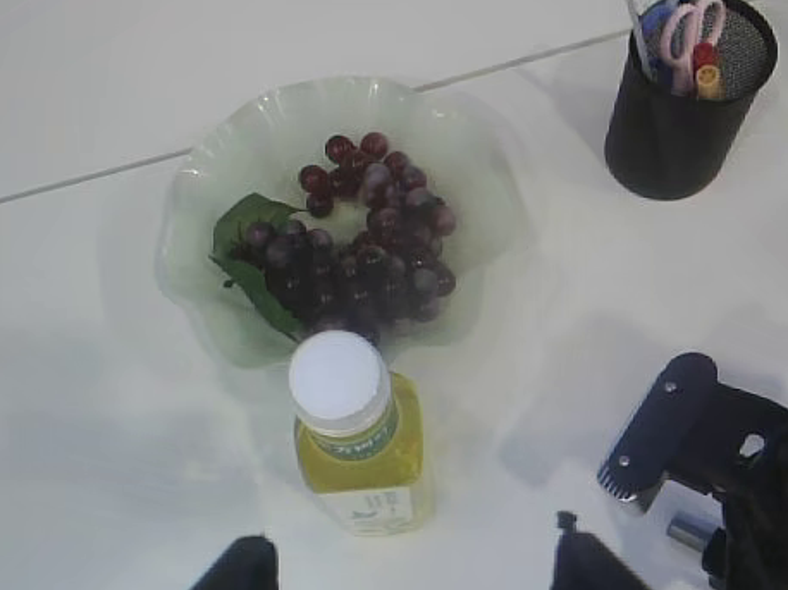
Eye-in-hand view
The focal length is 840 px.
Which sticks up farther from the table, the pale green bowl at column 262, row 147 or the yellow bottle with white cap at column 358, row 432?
yellow bottle with white cap

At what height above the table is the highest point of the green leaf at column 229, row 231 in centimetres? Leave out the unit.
6.3

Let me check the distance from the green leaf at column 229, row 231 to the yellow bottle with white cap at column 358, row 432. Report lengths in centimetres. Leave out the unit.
23.6

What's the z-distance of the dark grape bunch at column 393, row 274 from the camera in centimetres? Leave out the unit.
50.2

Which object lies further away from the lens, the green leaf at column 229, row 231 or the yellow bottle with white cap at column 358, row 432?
green leaf

